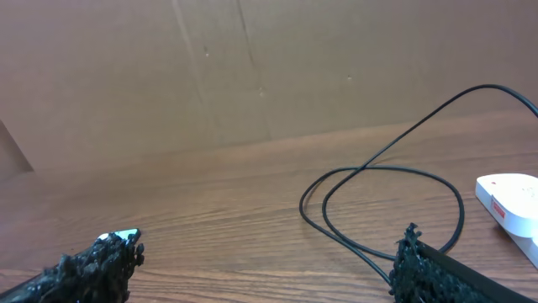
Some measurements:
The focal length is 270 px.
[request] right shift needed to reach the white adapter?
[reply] yes
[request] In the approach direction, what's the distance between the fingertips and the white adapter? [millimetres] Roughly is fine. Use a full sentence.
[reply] Along the tool axis, the white adapter sits beyond the tool tip by 130 mm.
